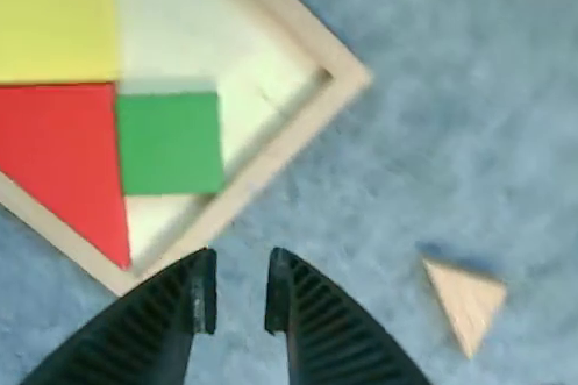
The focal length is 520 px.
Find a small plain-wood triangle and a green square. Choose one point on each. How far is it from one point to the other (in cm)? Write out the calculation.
Small plain-wood triangle: at (465, 300), depth: about 19.6 cm
Green square: at (170, 143), depth: about 17.8 cm
Offset across the image: about 12.2 cm
Depth offset = 19.6 - 17.8 = 1.8 cm
Distance = sqrt(offset across the image^2 + depth offset^2) = sqrt(12.2^2 + 1.8^2) = 12.3 cm
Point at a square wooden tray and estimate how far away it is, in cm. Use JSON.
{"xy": [343, 78], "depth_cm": 17.7}
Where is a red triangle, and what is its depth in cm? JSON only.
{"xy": [38, 148], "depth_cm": 17.9}
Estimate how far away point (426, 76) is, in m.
0.19
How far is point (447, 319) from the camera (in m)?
0.21
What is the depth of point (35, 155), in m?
0.18
